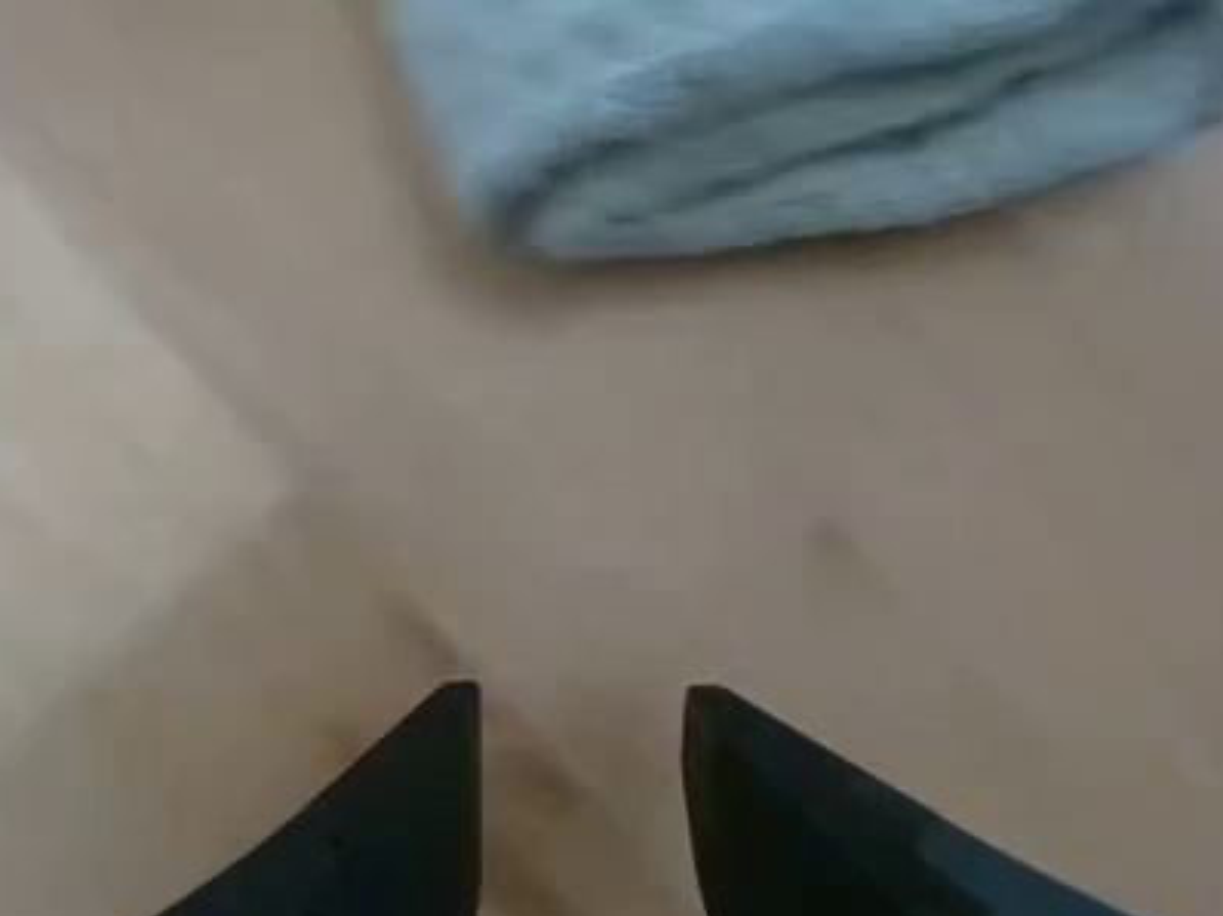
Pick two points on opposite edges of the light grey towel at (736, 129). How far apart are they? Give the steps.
True size ≈ 9.6 cm
Opposite edges: (431, 129), (1196, 129)
Apparent size = 1196 − 431 = 765 px
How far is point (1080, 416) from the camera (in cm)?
13.3
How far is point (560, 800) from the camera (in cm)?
12.1
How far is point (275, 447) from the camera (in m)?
0.118
